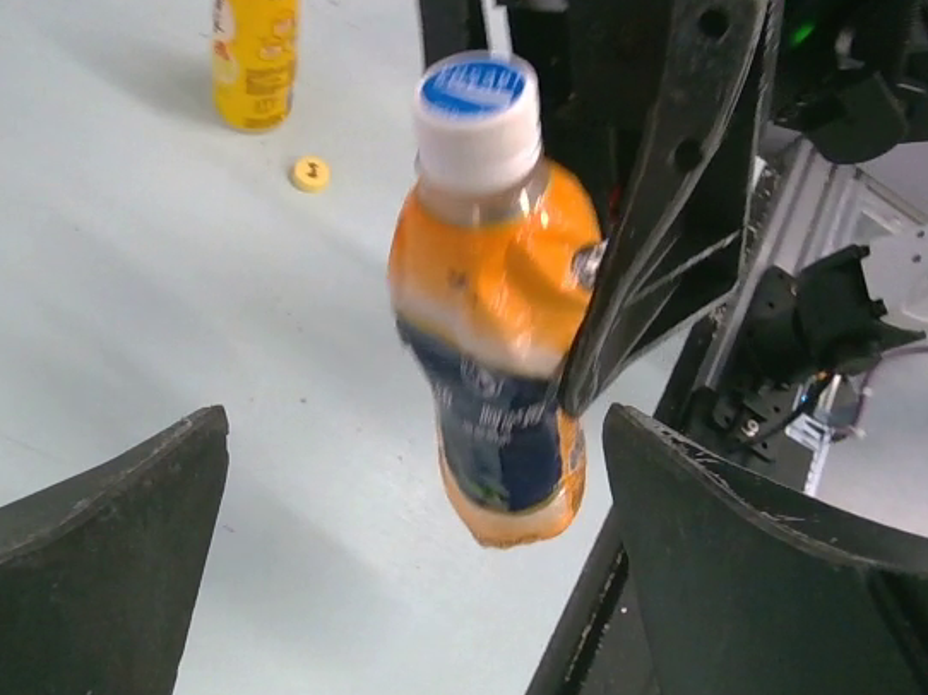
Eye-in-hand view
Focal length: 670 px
spatial distance the yellow cap @ (309, 172) to the white cap @ (476, 98) - 44 centimetres
the white cap @ (476, 98) breadth - 3 centimetres
